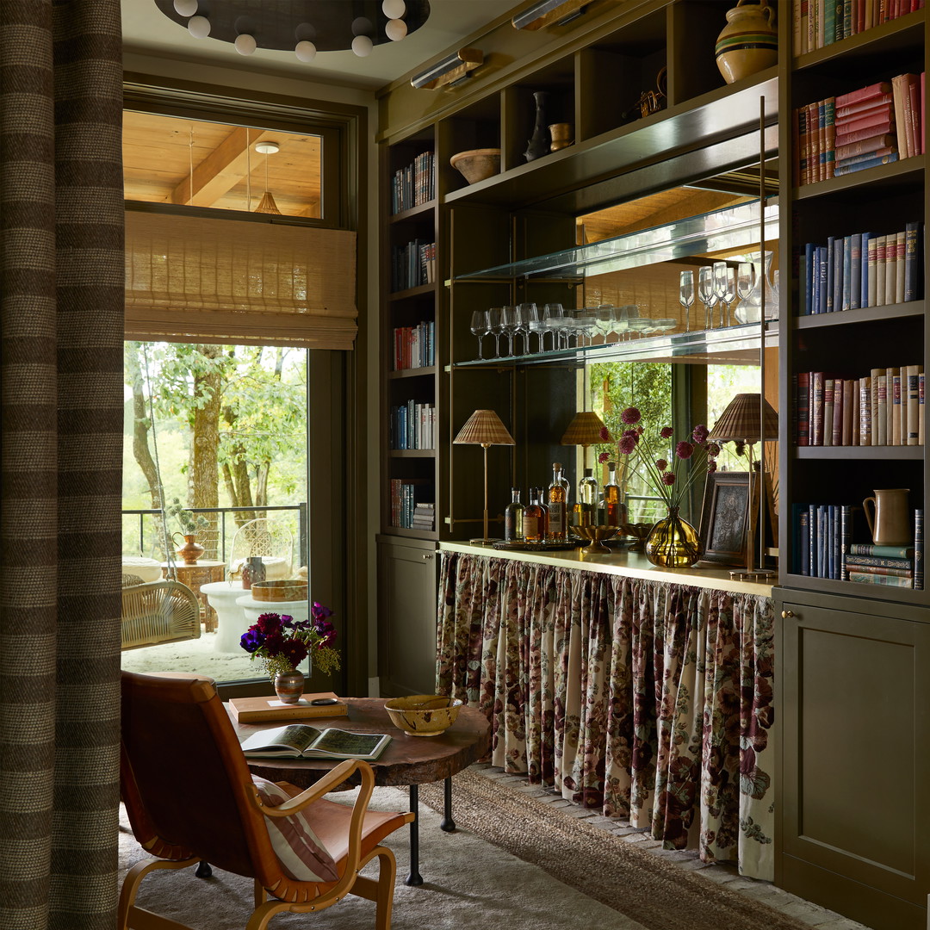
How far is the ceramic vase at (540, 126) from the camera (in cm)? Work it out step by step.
Endpoints: (546, 92), (535, 159)
True size ≈ 28.7 cm
Apparent size = √((546 − 535)² + (159 − 92)²) = 68 px
Focal length ≈ 980 px
Depth = focal length × true size ÷ apparent size = 980 × 28.7 ÷ 68 = 413.6 cm
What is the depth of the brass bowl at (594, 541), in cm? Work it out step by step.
Endpoints: (570, 528), (620, 528)
True size ≈ 20.4 cm
Apparent size = 620 − 570 = 50 px
Depth = focal length × true size ÷ apparent size = 980 × 20.4 ÷ 50 = 399.8 cm
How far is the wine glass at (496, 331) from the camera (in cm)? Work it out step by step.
Endpoints: (494, 307), (495, 357)
True size ≈ 21.7 cm
Apparent size = √((495 − 494)² + (357 − 307)²) = 50 px
Depth = focal length × true size ÷ apparent size = 980 × 21.7 ÷ 50 = 425.3 cm
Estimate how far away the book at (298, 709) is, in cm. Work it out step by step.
Endpoints: (231, 711), (347, 704)
True size ≈ 37.7 cm
Apparent size = √((347 − 231)² + (711 − 704)²) = 116 px
Depth = focal length × true size ÷ apparent size = 980 × 37.7 ÷ 116 = 318.5 cm
